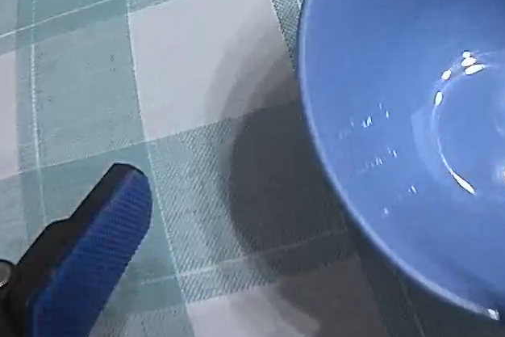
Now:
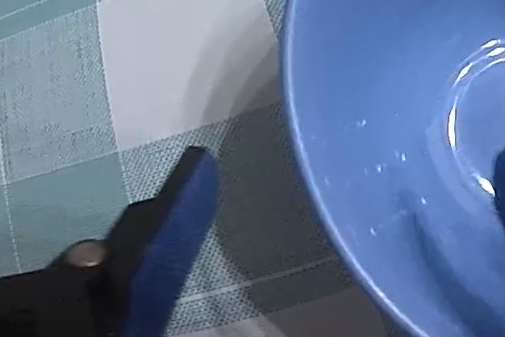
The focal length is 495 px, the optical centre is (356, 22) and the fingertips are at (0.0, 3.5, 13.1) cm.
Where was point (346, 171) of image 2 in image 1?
[357, 162]
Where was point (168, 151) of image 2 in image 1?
[191, 141]
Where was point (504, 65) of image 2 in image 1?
[482, 74]
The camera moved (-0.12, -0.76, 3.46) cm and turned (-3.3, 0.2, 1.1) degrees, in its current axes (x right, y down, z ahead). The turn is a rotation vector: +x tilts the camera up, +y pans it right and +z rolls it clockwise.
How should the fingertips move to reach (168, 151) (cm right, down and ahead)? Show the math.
In image 1: (191, 141)
Lens distortion: large, but it has little effect on this depth
Without the rotation = (191, 141) rotated by (3.3, -0.2, -1.1) degrees = (193, 114)
Parallax in y = 114 − 151 = -37 px
Pixels from centre = 114 − 22 = 92 px
Depth = (focal length × move down − pixels from centre × move ahead) / parallax = (495 × (-0.76) − 92 × 3.46) / (-37) = (-376.2 − 318.32) / (-37) = -694.52 / (-37) = 18.8 cm
Right of the camera ≈ -7.7 cm
Down from the camera ≈ 5.3 cm
From the fingertips = (right, down, depth) − fingertips = (-7.7, 5.3, 18.8) − (0.0, 3.5, 13.1) = (-7.7, 1.8, 5.7) cm
If I closed now, would that point be between the fingertips? no
